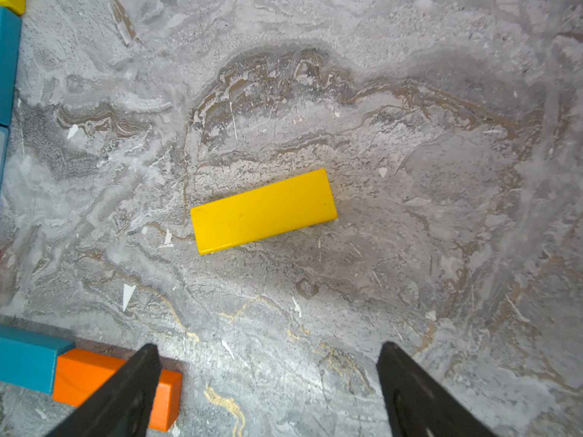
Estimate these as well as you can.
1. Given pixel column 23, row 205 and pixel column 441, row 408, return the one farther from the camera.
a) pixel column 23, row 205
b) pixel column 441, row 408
a)
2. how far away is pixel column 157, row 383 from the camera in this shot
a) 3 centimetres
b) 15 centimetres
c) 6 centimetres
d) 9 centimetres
d)
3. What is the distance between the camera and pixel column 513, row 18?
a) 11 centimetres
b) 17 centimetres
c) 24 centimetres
b)
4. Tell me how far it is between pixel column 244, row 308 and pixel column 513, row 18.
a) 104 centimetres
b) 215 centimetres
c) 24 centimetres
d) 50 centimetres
c)
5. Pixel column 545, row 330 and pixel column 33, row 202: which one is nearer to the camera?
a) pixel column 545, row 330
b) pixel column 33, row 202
a)
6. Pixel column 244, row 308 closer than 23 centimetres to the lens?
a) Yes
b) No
a)
